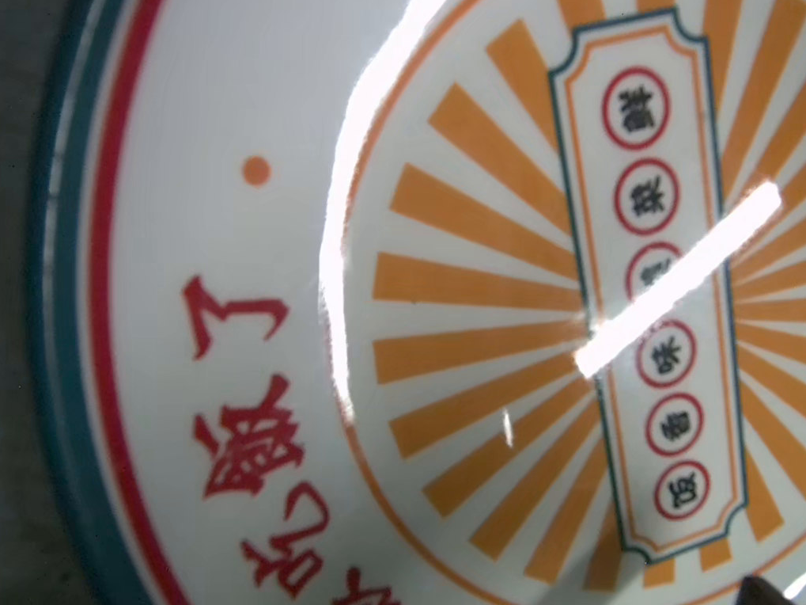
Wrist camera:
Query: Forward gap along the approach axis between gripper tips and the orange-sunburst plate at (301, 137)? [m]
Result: 0.020 metres in the pointing direction.
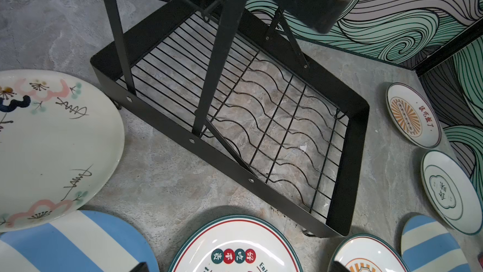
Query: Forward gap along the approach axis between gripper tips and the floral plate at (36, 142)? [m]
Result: 0.166 metres in the pointing direction.
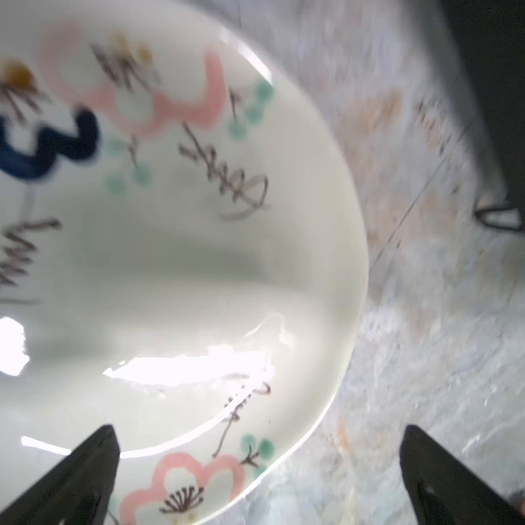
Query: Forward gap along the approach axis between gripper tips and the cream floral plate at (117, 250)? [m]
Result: 0.047 metres in the pointing direction.
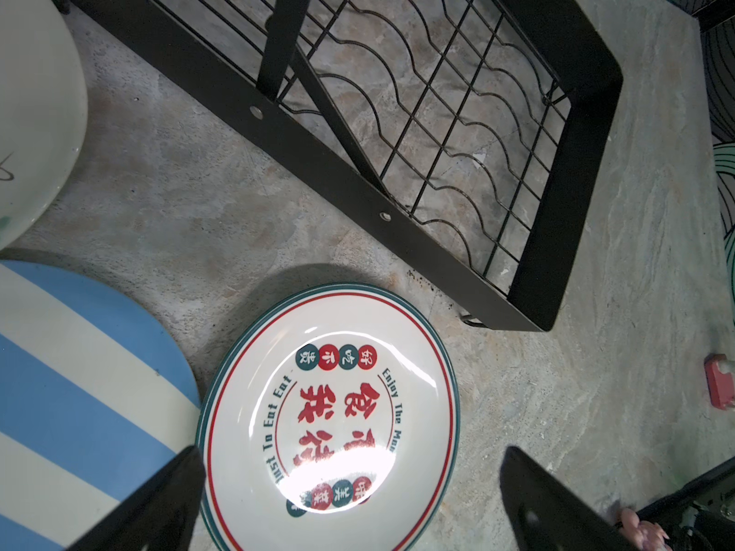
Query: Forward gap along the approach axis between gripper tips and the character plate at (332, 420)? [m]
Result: 0.106 metres in the pointing direction.
